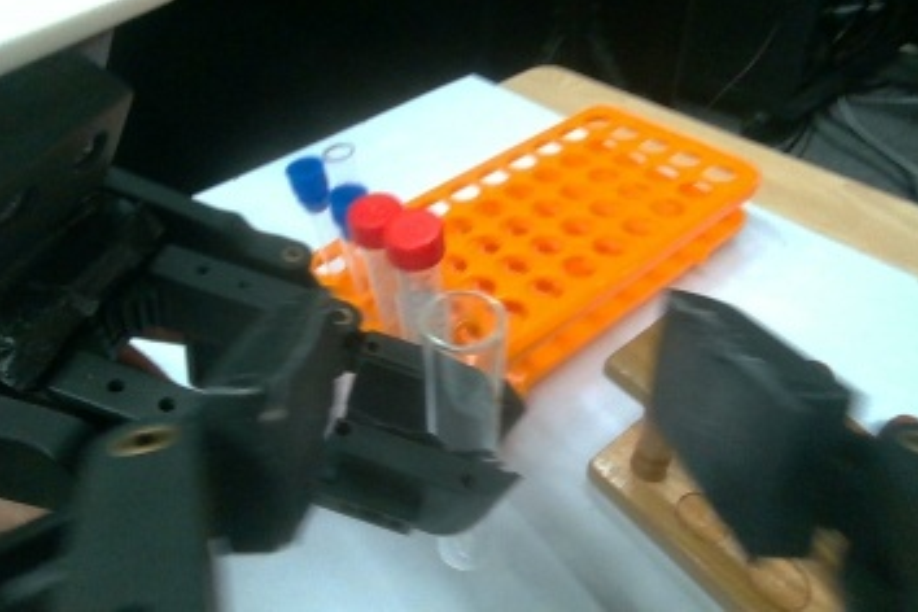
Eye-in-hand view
### In a 1x2 grid whose cells are indexed by increasing x, which cell contains the blue cap seen at (304, 169), column 0 or column 1?
Column 0.

### Pushed sideways the long way to the frame's border, which border does the blue cap seen at (304, 169) hit, left or right?
Right.

